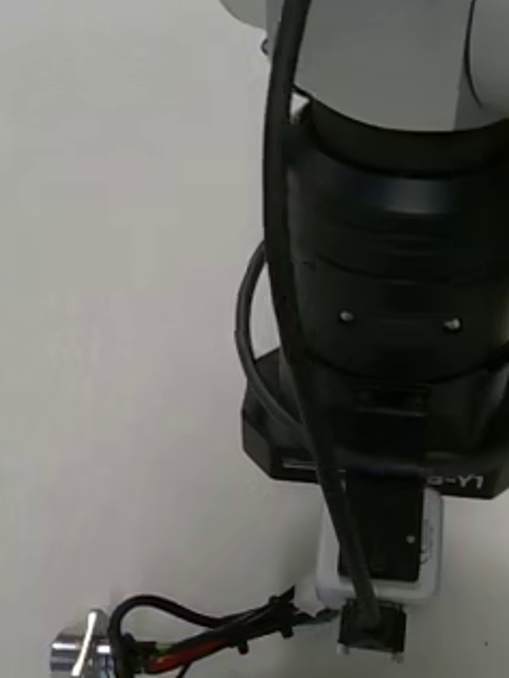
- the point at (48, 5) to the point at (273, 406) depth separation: 13.9 inches.
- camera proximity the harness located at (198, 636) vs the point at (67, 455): The harness located at (198, 636).
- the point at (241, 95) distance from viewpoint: 24.8 inches.
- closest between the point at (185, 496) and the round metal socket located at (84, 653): The round metal socket located at (84, 653).
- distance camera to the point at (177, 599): 15.5 inches.
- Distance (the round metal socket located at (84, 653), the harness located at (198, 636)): 2.1 inches.
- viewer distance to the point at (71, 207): 21.5 inches.
